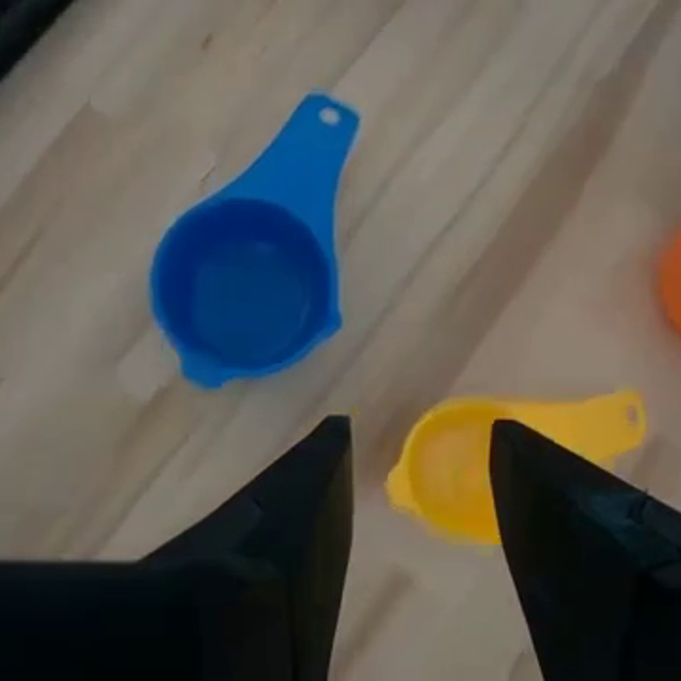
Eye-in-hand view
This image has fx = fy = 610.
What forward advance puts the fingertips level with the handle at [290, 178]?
18.5 cm or so.
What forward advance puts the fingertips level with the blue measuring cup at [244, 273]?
20.7 cm or so.
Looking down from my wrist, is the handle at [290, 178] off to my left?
yes
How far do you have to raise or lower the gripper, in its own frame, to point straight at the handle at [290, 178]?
Shift 3.2 cm up.
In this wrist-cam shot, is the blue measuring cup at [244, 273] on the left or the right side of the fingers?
That's left.
